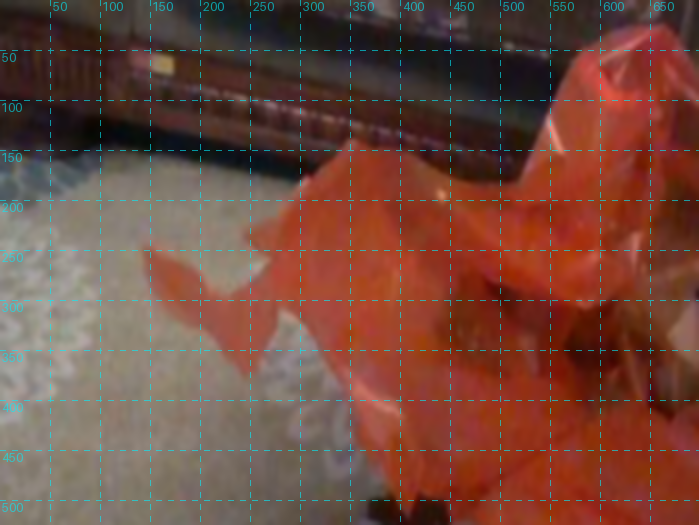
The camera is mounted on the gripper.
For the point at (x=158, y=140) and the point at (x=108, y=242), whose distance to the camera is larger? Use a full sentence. Of the point at (x=158, y=140) and the point at (x=108, y=242), the one sitting further away is the point at (x=158, y=140).
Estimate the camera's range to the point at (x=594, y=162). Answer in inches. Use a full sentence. From where the picture was taken, the point at (x=594, y=162) is about 13.7 inches away.
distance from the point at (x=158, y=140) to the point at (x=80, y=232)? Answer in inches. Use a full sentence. Between the point at (x=158, y=140) and the point at (x=80, y=232), the distance is 8.3 inches.
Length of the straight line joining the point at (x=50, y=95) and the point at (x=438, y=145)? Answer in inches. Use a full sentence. distance from the point at (x=50, y=95) to the point at (x=438, y=145) is roughly 20.8 inches
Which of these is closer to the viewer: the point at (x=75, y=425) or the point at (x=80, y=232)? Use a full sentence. Weighing the point at (x=75, y=425) against the point at (x=80, y=232) for camera distance, the nearer is the point at (x=75, y=425).
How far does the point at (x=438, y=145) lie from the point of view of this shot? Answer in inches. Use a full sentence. The distance from the camera to the point at (x=438, y=145) is 34.3 inches.
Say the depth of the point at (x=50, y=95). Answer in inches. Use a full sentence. From the lens, the point at (x=50, y=95) is about 32.8 inches away.
